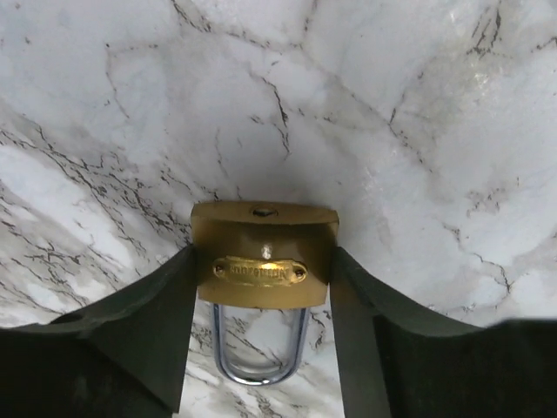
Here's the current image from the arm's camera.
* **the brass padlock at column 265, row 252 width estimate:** 5.3 centimetres
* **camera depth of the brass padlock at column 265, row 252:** 12.7 centimetres
